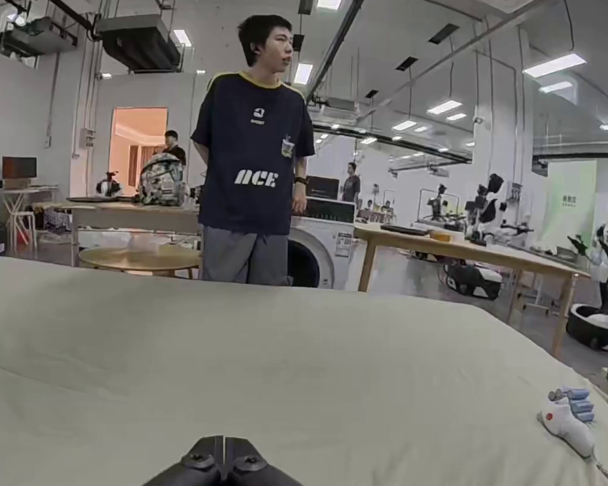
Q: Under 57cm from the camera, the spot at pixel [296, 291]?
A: No.
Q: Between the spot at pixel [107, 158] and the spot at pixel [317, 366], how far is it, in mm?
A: 6598mm.
